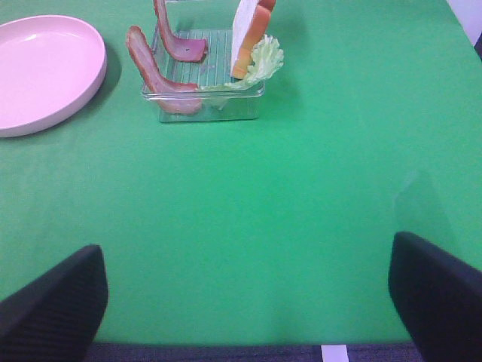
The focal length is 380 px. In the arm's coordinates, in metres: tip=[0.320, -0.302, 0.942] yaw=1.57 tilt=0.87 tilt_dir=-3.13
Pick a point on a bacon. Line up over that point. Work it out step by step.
Bacon: at (151, 72)
Going straight down, the gripper lands at: (237, 333)
Error right in the image: about -0.096 m
Error up in the image: about 0.266 m
Image right, in the arm's axes = (cos(yaw), sin(yaw)) = (cos(1.57), sin(1.57)) = (0.001, 1.000)
Image up, in the arm's axes = (-sin(yaw), cos(yaw)) = (-1.000, 0.001)
Move = error right * image right + error up * image up = -0.096 * (0.001, 1.000) + 0.266 * (-1.000, 0.001) = (-0.266, -0.096) m
Goal = tip + move = (0.320, -0.302) + (-0.266, -0.096) = (0.054, -0.398) m
Distance to move = sqrt((-0.266)^2 + (-0.096)^2) = 0.283 m
Already lined up (within 0.02 m)? 0.283 >= 0.02, so no
